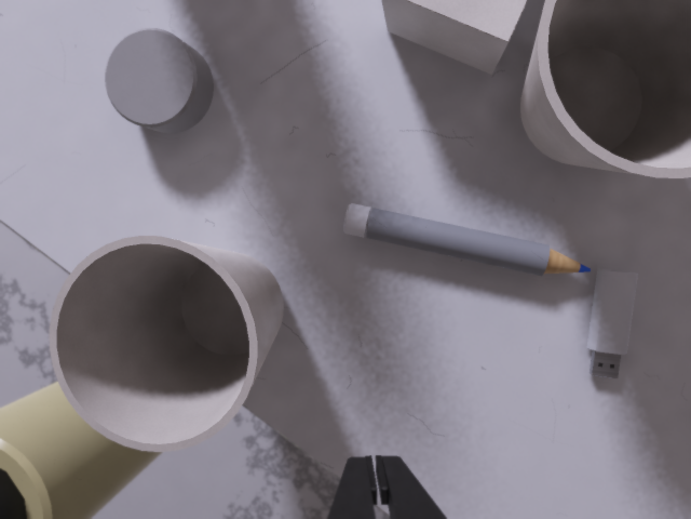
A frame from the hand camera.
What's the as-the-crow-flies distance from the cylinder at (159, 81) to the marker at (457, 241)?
Approx. 0.158 meters
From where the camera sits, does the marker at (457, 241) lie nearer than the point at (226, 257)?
Nope
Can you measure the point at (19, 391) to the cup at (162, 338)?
Approx. 0.892 meters
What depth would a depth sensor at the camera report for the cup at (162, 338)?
Approx. 0.284 meters
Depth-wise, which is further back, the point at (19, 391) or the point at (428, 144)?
The point at (19, 391)
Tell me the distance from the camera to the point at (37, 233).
Approx. 0.317 meters
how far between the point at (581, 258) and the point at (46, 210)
Approx. 0.276 meters
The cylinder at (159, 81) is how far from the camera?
Approx. 0.276 meters
